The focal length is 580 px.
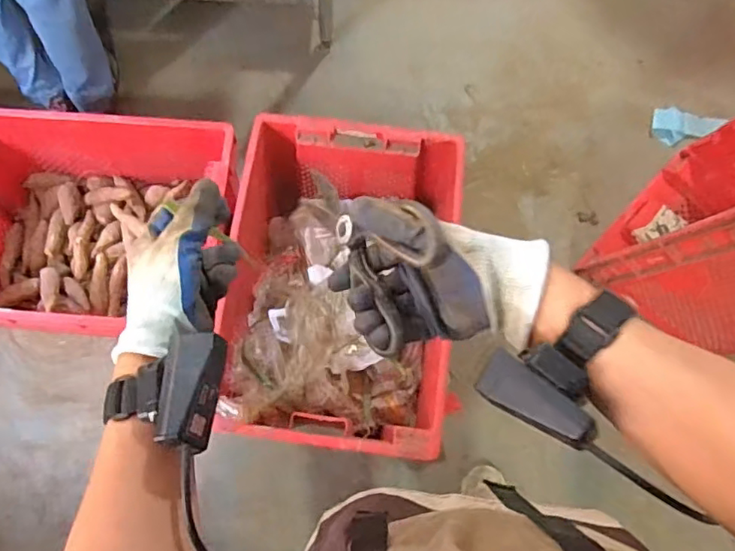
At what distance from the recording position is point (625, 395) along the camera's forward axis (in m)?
0.341

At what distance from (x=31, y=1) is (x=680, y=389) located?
4.506ft

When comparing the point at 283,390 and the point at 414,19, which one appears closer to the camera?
the point at 283,390

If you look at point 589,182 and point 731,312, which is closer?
point 731,312

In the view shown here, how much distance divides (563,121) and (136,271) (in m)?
1.433

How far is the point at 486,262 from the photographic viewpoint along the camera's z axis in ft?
1.262

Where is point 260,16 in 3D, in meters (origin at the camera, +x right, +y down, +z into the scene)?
(-0.285, -0.683, 1.532)

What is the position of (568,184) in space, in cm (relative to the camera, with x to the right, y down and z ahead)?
(52.6, -23.9, 156.2)

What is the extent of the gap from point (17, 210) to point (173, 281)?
4.255ft

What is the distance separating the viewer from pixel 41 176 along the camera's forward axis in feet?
4.677

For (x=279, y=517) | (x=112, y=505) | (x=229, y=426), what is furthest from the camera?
(x=279, y=517)

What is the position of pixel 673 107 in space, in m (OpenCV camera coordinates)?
(0.816, -0.448, 1.603)

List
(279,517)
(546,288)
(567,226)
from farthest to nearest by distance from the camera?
1. (567,226)
2. (279,517)
3. (546,288)

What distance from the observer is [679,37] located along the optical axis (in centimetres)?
174.0

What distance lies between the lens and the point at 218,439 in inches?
48.75

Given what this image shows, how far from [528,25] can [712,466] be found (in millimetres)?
1589

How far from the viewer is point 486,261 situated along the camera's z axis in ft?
1.264

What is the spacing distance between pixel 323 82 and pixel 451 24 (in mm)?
401

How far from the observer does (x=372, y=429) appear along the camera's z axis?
121.2 cm

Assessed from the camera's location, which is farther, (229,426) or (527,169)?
(527,169)

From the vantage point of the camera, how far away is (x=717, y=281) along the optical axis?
105.6 centimetres

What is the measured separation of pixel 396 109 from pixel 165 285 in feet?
4.284

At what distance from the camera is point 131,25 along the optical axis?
1490 mm
